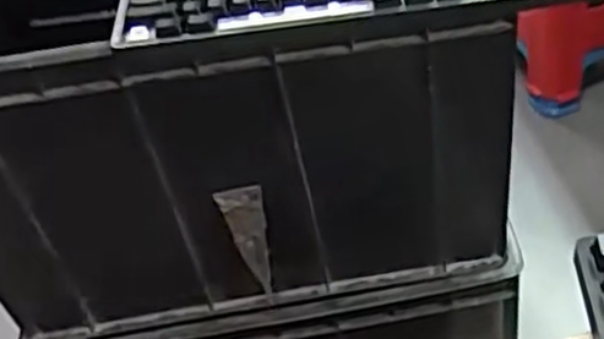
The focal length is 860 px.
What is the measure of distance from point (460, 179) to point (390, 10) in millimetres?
257

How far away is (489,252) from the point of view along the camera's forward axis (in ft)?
2.97

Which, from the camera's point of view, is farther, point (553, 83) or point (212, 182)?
point (553, 83)

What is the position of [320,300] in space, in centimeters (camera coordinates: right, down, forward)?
(2.1, 13.8, 92.9)

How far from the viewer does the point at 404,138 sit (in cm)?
80.8

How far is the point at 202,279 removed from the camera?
912mm

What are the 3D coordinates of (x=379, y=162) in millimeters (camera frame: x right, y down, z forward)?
(75, -7, 830)

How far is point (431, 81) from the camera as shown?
0.74 m

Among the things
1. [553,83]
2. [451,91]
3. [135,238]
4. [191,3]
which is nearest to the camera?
[191,3]

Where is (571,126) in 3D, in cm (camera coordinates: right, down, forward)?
(56.9, -8.9, 177.0)

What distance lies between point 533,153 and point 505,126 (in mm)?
1061

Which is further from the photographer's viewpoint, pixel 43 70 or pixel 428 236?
pixel 428 236

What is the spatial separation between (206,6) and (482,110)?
273mm

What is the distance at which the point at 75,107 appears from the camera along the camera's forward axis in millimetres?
728

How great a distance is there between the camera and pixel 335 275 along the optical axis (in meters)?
0.93

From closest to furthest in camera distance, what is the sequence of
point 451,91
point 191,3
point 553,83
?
point 191,3 < point 451,91 < point 553,83

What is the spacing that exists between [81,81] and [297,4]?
18.5 cm

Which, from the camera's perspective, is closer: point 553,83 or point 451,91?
point 451,91

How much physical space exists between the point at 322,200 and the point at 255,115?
0.17 m

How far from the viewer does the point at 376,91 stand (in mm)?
750

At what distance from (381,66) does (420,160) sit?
14.4 centimetres

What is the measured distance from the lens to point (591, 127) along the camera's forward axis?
177.8 centimetres

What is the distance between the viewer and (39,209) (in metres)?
0.82
